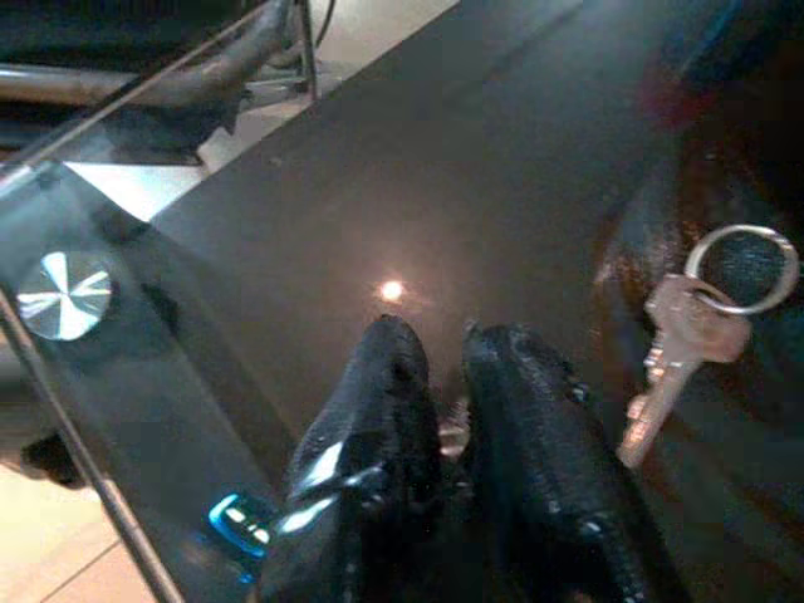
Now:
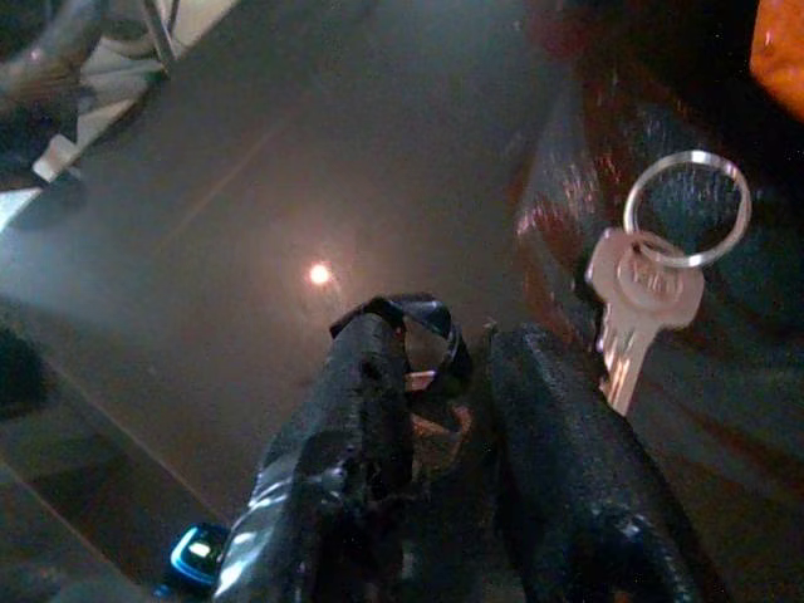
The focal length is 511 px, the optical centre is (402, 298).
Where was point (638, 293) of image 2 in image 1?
[689, 330]
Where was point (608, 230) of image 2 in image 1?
[675, 273]
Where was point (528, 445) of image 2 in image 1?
on the gripper
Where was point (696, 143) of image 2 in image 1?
[768, 222]
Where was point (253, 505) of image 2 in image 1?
on the gripper
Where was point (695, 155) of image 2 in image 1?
[765, 228]
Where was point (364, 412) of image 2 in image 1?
on the gripper
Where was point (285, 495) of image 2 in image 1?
on the gripper
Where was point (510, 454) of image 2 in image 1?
on the gripper
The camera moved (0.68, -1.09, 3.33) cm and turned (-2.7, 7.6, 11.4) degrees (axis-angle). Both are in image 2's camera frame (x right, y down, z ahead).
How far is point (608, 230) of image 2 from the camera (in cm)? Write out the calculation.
Match in image 1: (675, 273)
Lens distortion: small
With the camera's turn undone = (675, 273) rotated by (2.7, -7.6, -11.4) degrees = (583, 207)
Parallax in x = 583 - 608 = -25 px
Pixels from centre = 583 - 402 = 181 px
Depth = (focal length · move right - pixels from centre · move ahead) / parallax = (511 · 0.68 - 181 · 3.33) / (-25) = (347.48 - 602.73) / (-25) = -255.25 / (-25) = 10.2 cm
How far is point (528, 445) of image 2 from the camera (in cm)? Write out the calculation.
Match in image 1: it moves with the camera, so can't triangulate
Depth by eye ≈ 6.8 cm
